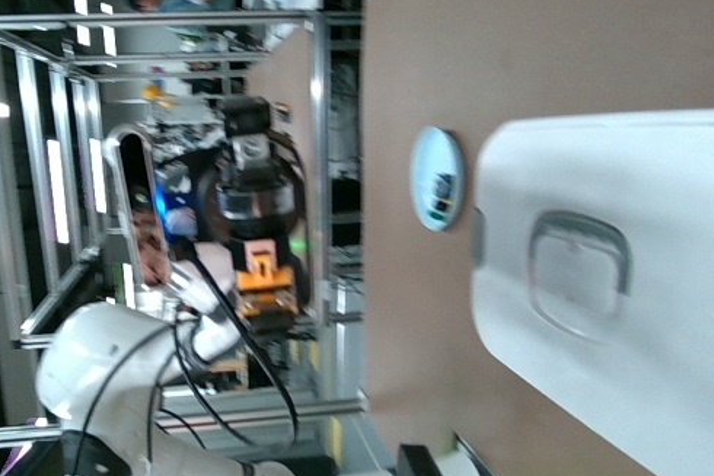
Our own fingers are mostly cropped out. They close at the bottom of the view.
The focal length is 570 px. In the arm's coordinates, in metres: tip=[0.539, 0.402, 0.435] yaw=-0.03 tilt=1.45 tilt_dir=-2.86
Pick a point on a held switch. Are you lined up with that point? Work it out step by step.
Held switch: at (260, 280)
Going straight down, the gripper lands: right of the image
Error right in the image ≈ -0.228 m
Error up in the image ≈ -0.060 m
Image right, in the arm's axes = (cos(yaw), sin(yaw)) = (cos(-0.03), sin(-0.03)) = (1.000, -0.030)
Image up, in the arm's axes = (-sin(yaw), cos(yaw)) = (0.030, 1.000)
Move = error right × image right + error up × image up = -0.228 × (1.000, -0.030) + (-0.060) × (0.030, 1.000) = (-0.230, -0.053) m
Goal = tip + move = (0.539, 0.402) + (-0.230, -0.053) = (0.309, 0.349) m
Length of the move = √((-0.230)² + (-0.053)²) = 0.236 m
Lined up (within 0.02 m)? 0.236 ≥ 0.02, so no
